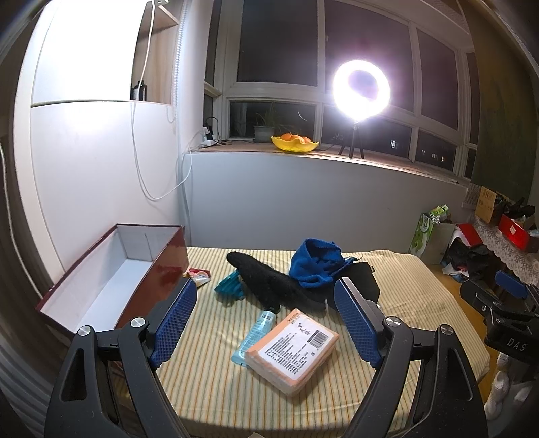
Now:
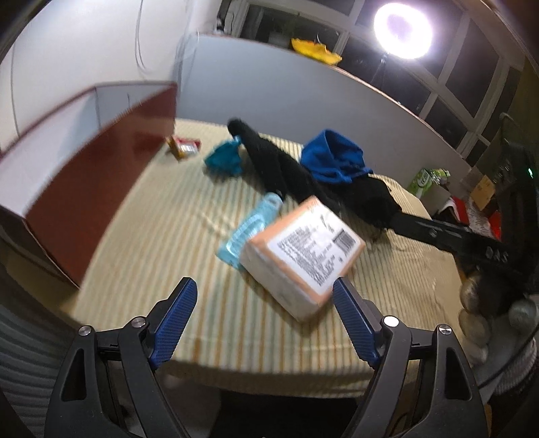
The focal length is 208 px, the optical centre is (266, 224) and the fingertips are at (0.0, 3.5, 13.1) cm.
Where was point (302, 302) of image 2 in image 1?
[284, 385]
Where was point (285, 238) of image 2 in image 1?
[270, 347]
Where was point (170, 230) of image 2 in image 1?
[197, 345]
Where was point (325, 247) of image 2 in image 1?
[300, 348]
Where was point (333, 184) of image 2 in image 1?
[317, 287]
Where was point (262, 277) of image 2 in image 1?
[260, 372]
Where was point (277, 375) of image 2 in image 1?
[276, 431]
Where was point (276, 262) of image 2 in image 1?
[264, 364]
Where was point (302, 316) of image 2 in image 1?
[290, 393]
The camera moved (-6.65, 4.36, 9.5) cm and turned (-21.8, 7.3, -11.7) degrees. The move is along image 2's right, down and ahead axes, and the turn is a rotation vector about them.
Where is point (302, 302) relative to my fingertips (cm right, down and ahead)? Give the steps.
Same point in image 1: (284, 385)
Lens distortion: significant, but it mostly cancels in the depth
With the camera's turn undone = (284, 385) rotated by (21.8, -7.3, 11.7) degrees = (236, 282)
Parallax in x = 236 - 302 = -66 px
Pixels from centre = 236 - 266 = -30 px
Depth = (focal length * move right - pixels from centre * move ahead) / parallax = (208 * (-6.65) - (-30) * 9.5) / (-66) = (-1383.2 - (-285)) / (-66) = -1098.2 / (-66) = 16.6 cm
Right of the camera: about 3.1 cm
Down from the camera: about 6.6 cm
Offset = (right, down, depth) - fingertips = (3.1, 6.6, 16.6) - (0.0, 3.5, 13.1) = (3.1, 3.1, 3.5) cm
Between the fingers? no
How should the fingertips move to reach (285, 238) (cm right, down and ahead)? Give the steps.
Same point in image 1: (270, 347)
Lens distortion: significant, but it mostly cancels in the depth
With the camera's turn undone = (270, 347) rotated by (21.8, -7.3, 11.7) degrees = (230, 253)
Parallax in x = 230 - 285 = -55 px
Pixels from centre = 230 - 266 = -36 px
Depth = (focal length * move right - pixels from centre * move ahead) / parallax = (208 * (-6.65) - (-36) * 9.5) / (-55) = (-1383.2 - (-342)) / (-55) = -1041.2 / (-55) = 18.9 cm
Right of the camera = (x - centre x) * depth / focal length = (285 - 266) * 18.9 / 208 = 1.7 cm
Down from the camera = (y - centre y) * depth / focal length = (238 - 224) * 18.9 / 208 = 1.3 cm
Offset = (right, down, depth) - fingertips = (1.7, 1.3, 18.9) - (0.0, 3.5, 13.1) = (1.7, -2.2, 5.8) cm
Between the fingers? no
